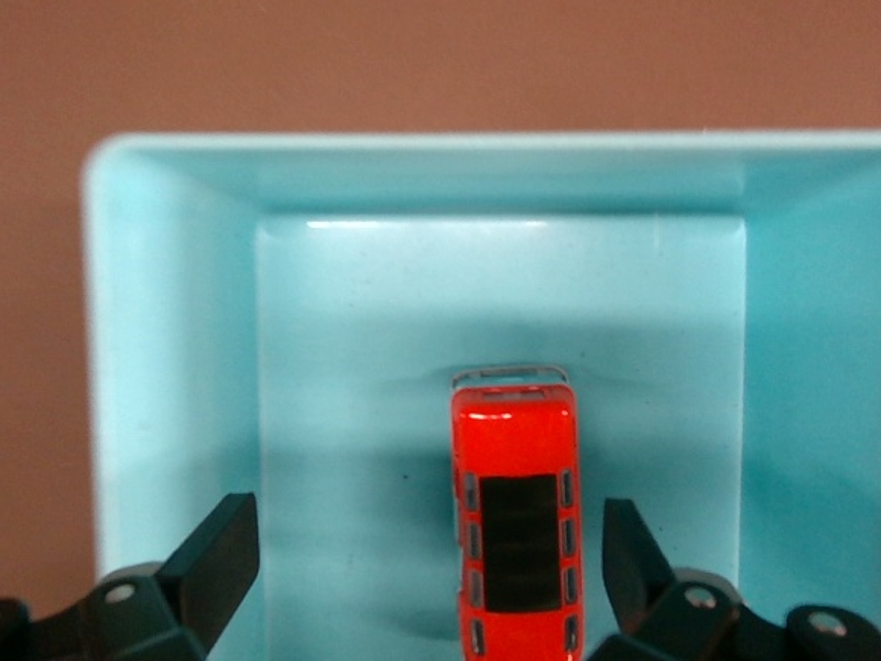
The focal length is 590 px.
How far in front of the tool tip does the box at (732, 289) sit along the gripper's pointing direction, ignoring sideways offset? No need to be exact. 4 inches
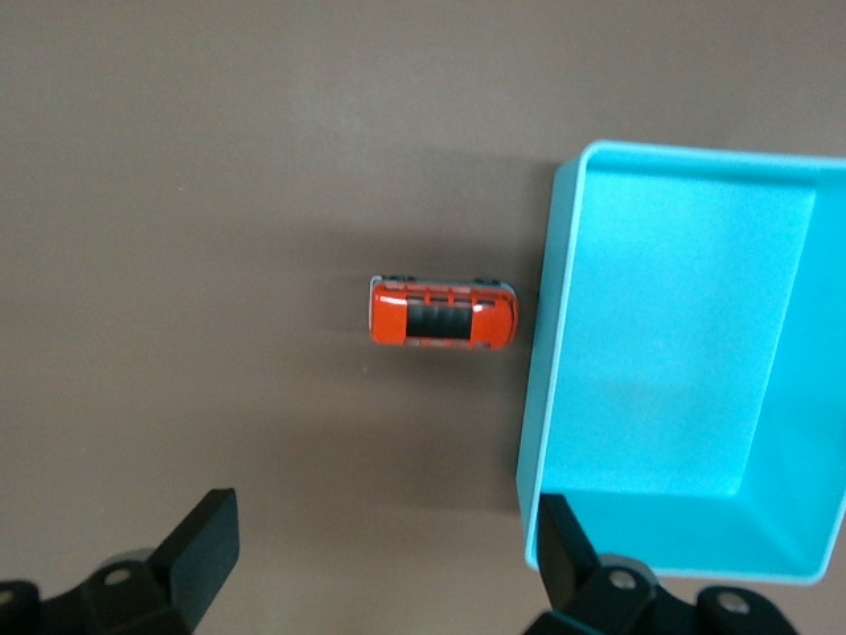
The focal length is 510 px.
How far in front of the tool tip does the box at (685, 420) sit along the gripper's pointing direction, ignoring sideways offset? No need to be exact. 12 inches
